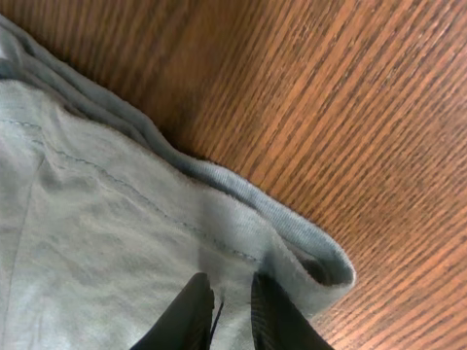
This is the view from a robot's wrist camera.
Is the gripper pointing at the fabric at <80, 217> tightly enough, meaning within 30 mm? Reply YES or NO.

NO

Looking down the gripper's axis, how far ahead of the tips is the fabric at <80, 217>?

around 1.1 in

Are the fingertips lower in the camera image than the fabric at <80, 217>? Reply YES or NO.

YES

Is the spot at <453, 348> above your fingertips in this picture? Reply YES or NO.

NO

